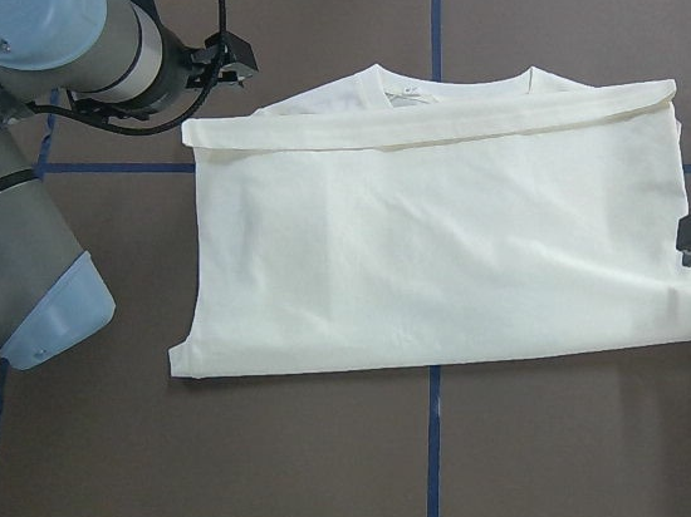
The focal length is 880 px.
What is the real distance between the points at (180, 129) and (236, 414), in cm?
30.1
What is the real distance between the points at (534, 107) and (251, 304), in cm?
34.6
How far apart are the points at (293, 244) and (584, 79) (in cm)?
35.4
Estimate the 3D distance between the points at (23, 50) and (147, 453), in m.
0.418
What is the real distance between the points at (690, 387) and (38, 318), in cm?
55.8
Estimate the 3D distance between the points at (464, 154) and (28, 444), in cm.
49.3
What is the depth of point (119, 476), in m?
0.788
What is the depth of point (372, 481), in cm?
78.9
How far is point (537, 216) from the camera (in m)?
0.872
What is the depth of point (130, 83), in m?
0.610
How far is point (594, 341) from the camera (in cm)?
81.2
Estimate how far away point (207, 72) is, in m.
0.710
